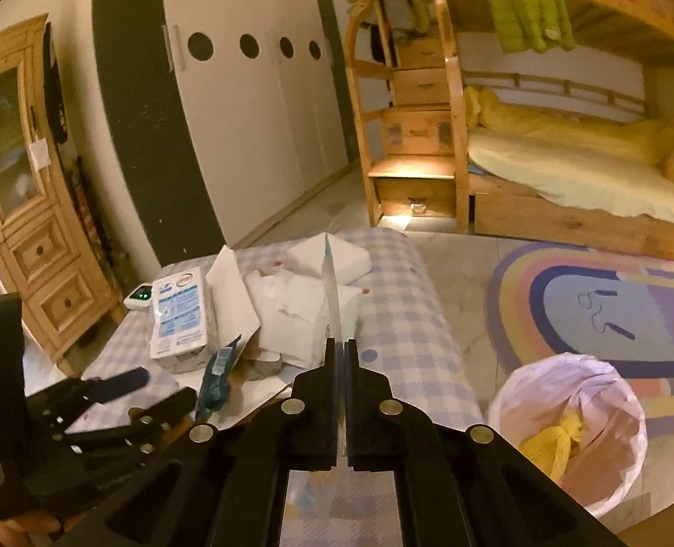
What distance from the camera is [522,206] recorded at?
1.032 metres

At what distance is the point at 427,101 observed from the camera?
157.3cm

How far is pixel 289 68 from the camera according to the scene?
157.5 centimetres

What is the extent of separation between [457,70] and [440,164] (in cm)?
50.0

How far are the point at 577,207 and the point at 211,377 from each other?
1.357m

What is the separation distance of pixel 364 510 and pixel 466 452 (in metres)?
0.128

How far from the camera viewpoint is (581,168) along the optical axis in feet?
2.784

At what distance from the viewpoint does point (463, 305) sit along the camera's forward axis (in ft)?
2.879

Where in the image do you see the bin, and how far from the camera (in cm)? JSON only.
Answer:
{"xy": [569, 428], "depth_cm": 31.2}

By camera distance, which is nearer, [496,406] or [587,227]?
[496,406]

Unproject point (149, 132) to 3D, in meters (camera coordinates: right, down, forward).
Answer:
(-0.756, -0.570, 0.902)

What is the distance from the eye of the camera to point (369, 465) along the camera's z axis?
0.215 ft

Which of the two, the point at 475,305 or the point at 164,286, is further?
the point at 475,305

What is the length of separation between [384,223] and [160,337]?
1343 millimetres

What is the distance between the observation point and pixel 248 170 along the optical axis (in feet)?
4.782

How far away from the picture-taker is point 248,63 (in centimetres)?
127.2

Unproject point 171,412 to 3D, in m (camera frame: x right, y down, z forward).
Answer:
(-0.103, 0.085, 0.145)

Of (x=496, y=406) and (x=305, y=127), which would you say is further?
(x=305, y=127)
